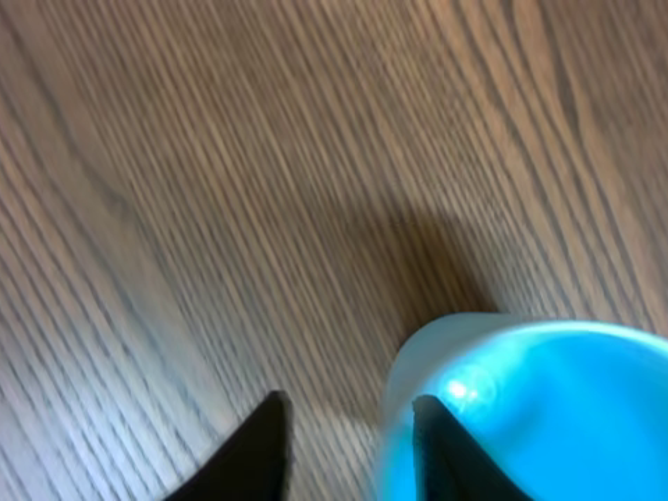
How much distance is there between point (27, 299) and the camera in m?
0.161

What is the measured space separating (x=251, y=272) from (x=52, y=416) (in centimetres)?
8.6

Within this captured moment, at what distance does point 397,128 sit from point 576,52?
0.073 meters

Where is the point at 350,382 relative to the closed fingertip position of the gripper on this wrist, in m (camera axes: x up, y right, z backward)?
(-0.013, 0.002, -0.067)

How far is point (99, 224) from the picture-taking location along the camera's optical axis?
0.526 ft

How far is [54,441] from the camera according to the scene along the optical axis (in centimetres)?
16.2

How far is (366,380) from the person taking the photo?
0.162m

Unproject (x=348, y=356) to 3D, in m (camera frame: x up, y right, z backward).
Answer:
(-0.038, 0.005, -0.162)

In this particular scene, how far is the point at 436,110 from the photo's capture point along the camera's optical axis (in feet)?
0.526

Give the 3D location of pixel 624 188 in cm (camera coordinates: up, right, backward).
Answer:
(2.3, 10.8, -16.2)

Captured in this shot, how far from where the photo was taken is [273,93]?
0.524 ft

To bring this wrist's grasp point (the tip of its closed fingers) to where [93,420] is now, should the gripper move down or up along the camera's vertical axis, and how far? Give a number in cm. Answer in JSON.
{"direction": "down", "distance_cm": 2.6}

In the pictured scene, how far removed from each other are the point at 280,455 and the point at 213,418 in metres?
0.084

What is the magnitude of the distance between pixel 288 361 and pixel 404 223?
0.064m

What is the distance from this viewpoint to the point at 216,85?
0.524 ft

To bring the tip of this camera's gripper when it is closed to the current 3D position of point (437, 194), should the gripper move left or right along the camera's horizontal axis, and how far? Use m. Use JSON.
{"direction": "right", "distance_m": 0.033}

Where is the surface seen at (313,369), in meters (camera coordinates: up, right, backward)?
(-0.043, -0.007, -0.162)

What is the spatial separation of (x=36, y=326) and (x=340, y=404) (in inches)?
4.31

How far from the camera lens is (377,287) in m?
0.161

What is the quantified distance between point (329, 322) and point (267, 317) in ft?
0.071

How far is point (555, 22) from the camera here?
16.0cm

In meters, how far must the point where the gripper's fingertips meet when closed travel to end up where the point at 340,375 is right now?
0.068
